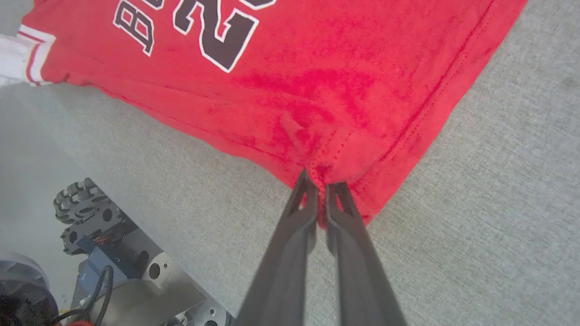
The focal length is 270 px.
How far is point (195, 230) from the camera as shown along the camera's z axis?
0.213 meters

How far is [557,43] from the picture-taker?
0.130 metres

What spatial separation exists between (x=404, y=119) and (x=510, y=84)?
0.197 ft

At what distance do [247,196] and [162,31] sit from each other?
0.524 ft

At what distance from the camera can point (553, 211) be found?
0.413 ft

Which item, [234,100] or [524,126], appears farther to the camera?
[234,100]

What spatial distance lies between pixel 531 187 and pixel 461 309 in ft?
0.250

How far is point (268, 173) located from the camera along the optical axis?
185mm

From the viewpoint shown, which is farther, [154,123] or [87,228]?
[87,228]

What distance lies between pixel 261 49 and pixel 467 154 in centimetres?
15.1

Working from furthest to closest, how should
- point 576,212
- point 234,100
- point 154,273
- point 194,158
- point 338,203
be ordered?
point 154,273, point 194,158, point 234,100, point 576,212, point 338,203

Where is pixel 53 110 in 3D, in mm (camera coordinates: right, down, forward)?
(-249, -56, 289)

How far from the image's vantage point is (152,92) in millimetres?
210

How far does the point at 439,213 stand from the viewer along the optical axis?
146 millimetres

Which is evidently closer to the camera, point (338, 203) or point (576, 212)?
point (338, 203)

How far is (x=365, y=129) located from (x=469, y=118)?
0.191 feet

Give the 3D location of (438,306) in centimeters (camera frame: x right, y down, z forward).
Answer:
(8.3, 8.0, 14.5)

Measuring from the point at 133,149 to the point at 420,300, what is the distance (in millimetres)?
246

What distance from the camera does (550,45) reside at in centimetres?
13.1

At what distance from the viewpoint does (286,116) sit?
0.165 meters

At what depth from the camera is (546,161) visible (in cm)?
12.8

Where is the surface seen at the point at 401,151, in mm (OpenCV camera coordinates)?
(66, -7, 152)

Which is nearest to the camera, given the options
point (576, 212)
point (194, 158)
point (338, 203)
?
point (338, 203)
